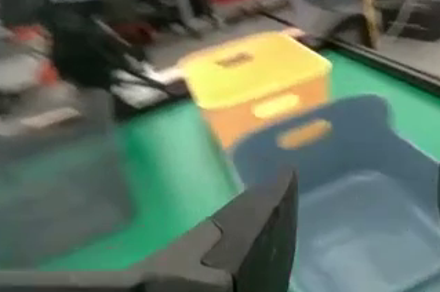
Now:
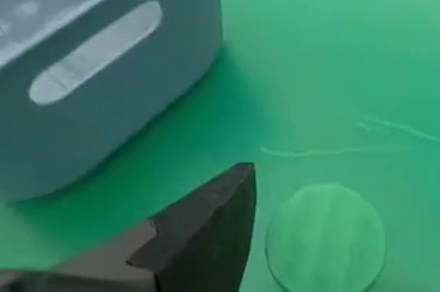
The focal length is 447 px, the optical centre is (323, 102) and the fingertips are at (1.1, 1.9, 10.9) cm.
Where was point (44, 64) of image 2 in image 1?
[417, 290]
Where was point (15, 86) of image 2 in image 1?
out of view
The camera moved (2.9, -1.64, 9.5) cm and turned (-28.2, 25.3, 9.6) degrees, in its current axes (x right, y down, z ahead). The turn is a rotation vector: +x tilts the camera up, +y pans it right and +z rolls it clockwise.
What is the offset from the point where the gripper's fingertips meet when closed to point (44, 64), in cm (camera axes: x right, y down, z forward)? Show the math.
In image 1: (417, 290)
Lens distortion: small
With the camera's turn undone = (417, 290) rotated by (28.2, -25.3, -9.6) degrees = (224, 57)
Shift in x = 224 - 44 = 180 px
Pixels from centre = 224 - 323 = -99 px
Depth = (focal length * move right - pixels from centre * move ahead) / shift = (447 * 2.9 - (-99) * 9.5) / 180 = (1296.3 - (-940.5)) / 180 = 2236.8 / 180 = 12.4 cm
Right of the camera = (x - centre x) * depth / focal length = (44 - 323) * 12.4 / 447 = -7.7 cm
Down from the camera = (y - centre y) * depth / focal length = (64 - 102) * 12.4 / 447 = -1.1 cm
From the fingertips = (right, down, depth) - fingertips = (-7.7, -1.1, 12.4) - (1.1, 1.9, 10.9) = (-8.8, -3.0, 1.5) cm
Between the fingers? no
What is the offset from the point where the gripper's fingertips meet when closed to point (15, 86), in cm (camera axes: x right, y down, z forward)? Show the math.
In image 1: out of view, so can't triangulate
Depth ≈ 11.5 cm
Right of the camera = (x - centre x) * depth / focal length = (15 - 323) * 11.5 / 447 = -7.9 cm
Down from the camera = (y - centre y) * depth / focal length = (86 - 102) * 11.5 / 447 = -0.4 cm
From the fingertips = (right, down, depth) - fingertips = (-7.9, -0.4, 11.5) - (1.1, 1.9, 10.9) = (-9.0, -2.3, 0.6) cm
Between the fingers? no
